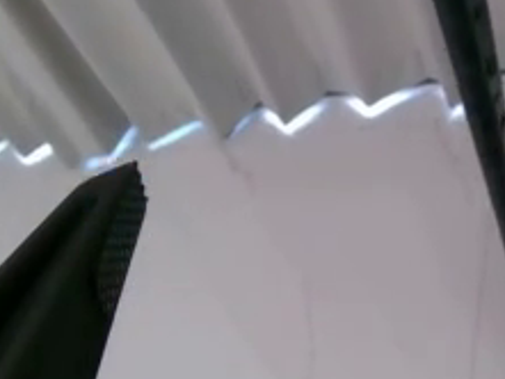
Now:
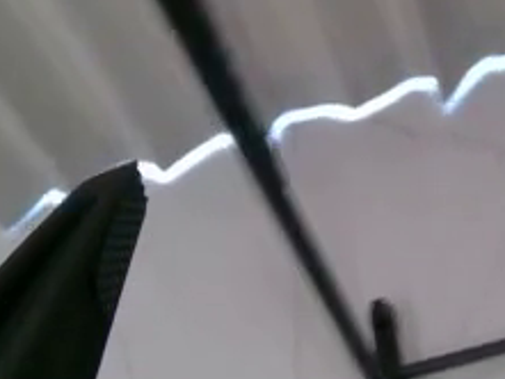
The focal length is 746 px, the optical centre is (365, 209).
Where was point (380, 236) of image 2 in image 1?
out of view
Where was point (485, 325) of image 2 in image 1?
out of view
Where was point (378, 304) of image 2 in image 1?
out of view
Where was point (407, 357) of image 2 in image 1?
out of view
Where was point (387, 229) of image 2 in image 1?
out of view
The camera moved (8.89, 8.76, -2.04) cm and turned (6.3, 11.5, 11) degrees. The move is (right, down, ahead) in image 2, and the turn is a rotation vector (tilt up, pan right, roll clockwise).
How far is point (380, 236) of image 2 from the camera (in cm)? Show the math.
In image 1: out of view, so can't triangulate
Estimated depth ≈ 122.0 cm
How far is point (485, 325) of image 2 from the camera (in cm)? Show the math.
In image 1: out of view, so can't triangulate
Estimated depth ≈ 105.6 cm
